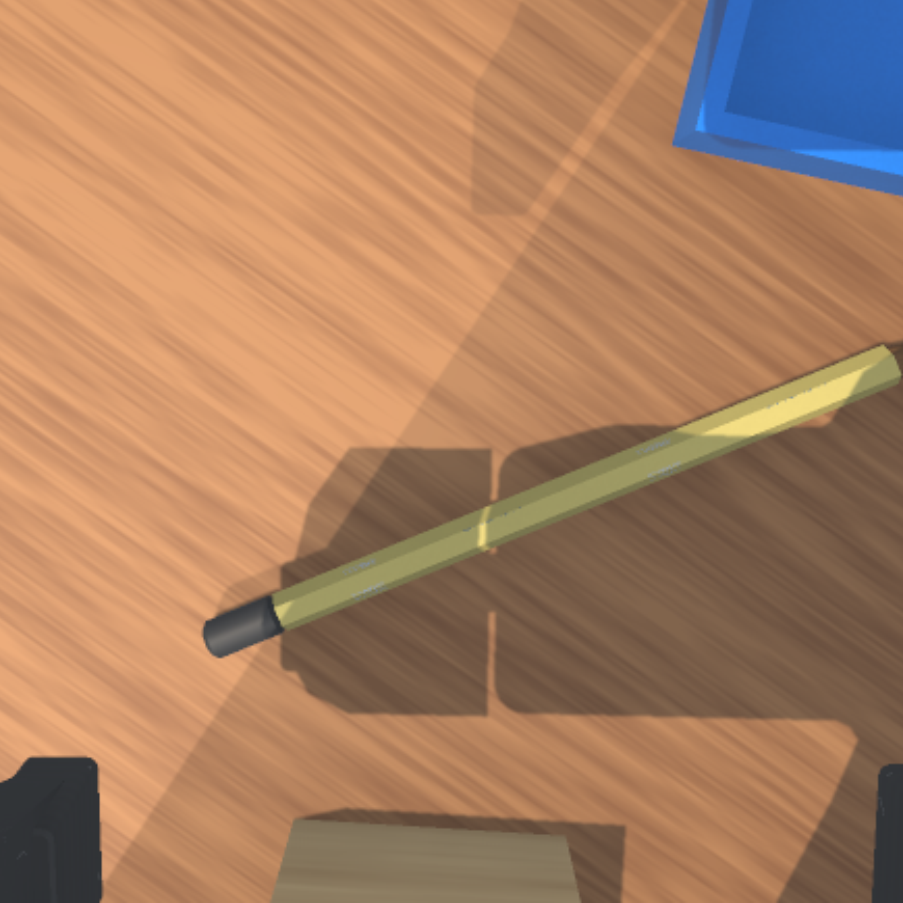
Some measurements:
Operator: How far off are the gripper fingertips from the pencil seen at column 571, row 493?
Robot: 7.3cm, roughly.
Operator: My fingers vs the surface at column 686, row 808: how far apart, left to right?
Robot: Roughly 4.3cm right.
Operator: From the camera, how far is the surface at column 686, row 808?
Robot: I'd estimate 21.4cm.
